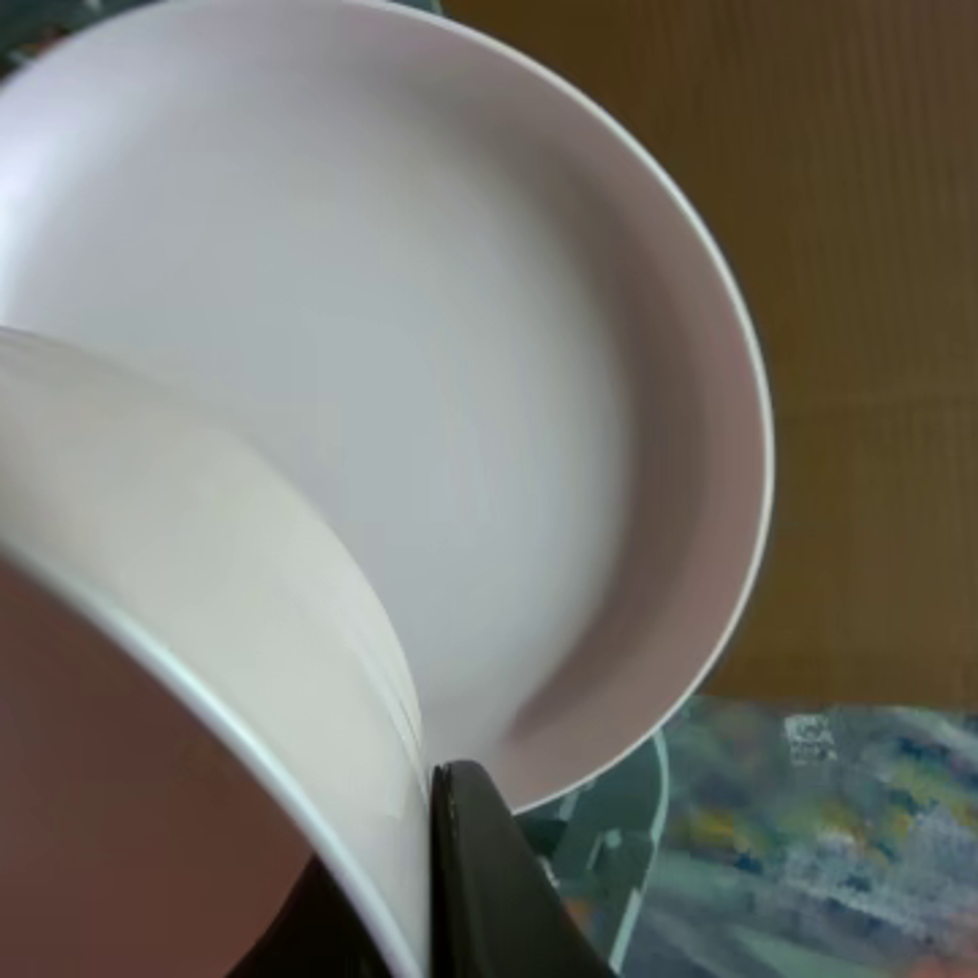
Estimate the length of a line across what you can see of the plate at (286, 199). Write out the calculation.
Actual size ≈ 16.5 cm
Edge pixels: (51, 53), (736, 618)
Size in pixels = √((736 − 51)² + (618 − 53)²) = 888 px
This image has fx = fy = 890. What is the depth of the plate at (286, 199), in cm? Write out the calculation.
Distance = focal length × actual size / size in pixels = 890 × 16.5 / 888 = 16.5 cm
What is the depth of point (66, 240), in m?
0.173
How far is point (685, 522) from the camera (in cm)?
18.3
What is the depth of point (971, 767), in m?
0.557
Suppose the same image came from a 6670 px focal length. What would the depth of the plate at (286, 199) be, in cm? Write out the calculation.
Distance = focal length × actual size / size in pixels = 6670 × 16.5 / 888 = 123.9 cm
